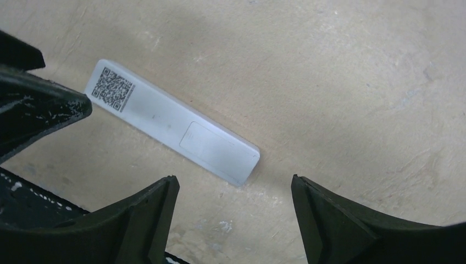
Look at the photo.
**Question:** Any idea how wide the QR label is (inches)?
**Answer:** 1.1

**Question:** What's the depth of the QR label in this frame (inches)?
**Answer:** 7.3

